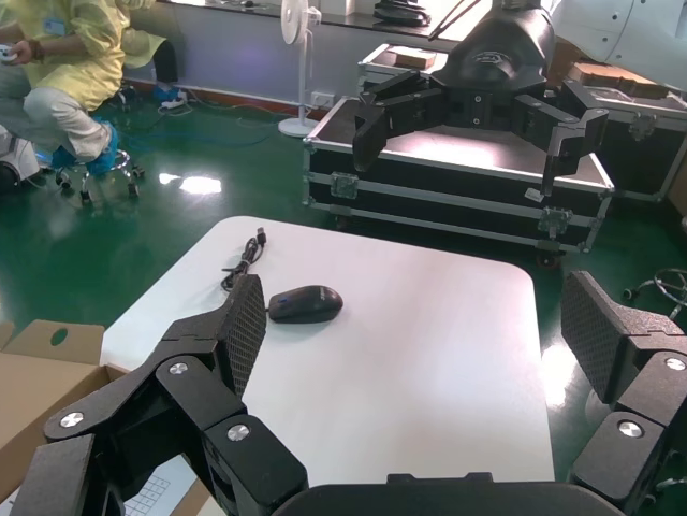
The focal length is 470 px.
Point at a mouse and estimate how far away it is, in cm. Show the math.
Location: (306, 305)
Edge pixels: (305, 287), (305, 323)
Span in pixels = 323 - 287 = 36 px
Physical span ≈ 4.9 cm
Distance from the camera = focal length * physical span / span in pixels = 470 * 4.9 / 36 = 64.0 cm
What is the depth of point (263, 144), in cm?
262.5
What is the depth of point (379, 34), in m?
2.65
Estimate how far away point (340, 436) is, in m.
0.51
